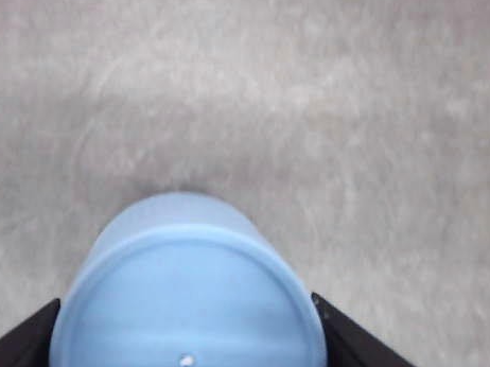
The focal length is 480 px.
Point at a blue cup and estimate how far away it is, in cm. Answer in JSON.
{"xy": [188, 347], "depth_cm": 9.7}
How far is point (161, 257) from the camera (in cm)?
9.7
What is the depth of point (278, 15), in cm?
22.6
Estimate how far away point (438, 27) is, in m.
0.232
